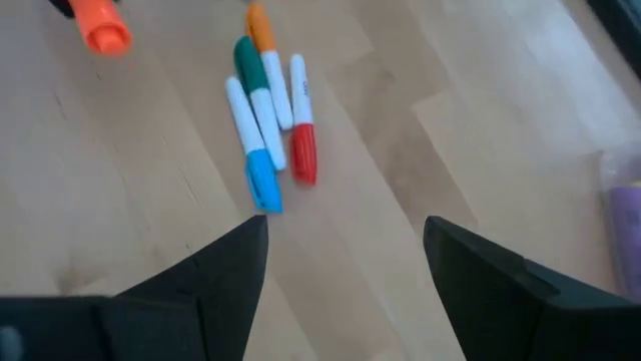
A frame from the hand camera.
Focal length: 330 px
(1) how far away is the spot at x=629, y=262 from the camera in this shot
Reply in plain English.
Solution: From where the picture was taken, the spot at x=629, y=262 is about 0.241 m away.
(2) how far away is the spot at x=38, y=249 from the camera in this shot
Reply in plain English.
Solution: From where the picture was taken, the spot at x=38, y=249 is about 0.162 m away.
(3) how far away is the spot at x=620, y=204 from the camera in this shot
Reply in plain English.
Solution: From where the picture was taken, the spot at x=620, y=204 is about 0.250 m away.
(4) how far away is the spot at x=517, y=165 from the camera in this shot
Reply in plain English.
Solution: From where the picture was taken, the spot at x=517, y=165 is about 0.248 m away.
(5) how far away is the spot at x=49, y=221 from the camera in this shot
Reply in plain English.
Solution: From where the picture was taken, the spot at x=49, y=221 is about 0.165 m away.
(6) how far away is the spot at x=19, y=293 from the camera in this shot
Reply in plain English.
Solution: From where the picture was taken, the spot at x=19, y=293 is about 0.156 m away.
